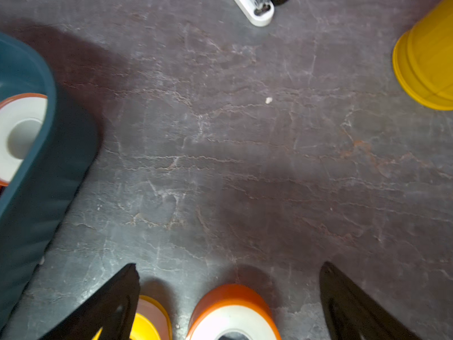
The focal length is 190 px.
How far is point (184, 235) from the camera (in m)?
0.165
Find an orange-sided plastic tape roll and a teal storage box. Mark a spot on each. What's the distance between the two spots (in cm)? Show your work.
Orange-sided plastic tape roll: pixel (232, 309), depth ≈ 13.5 cm
Teal storage box: pixel (2, 68), depth ≈ 16.9 cm
Difference in the image plane ≈ 26.8 cm
Depth difference = 16.9 - 13.5 = 3.4 cm
Distance = √(difference in the image plane² + depth difference²) = √(26.8² + 3.4²) = 27.0 cm
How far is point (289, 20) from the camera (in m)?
0.209
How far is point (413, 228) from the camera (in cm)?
17.1
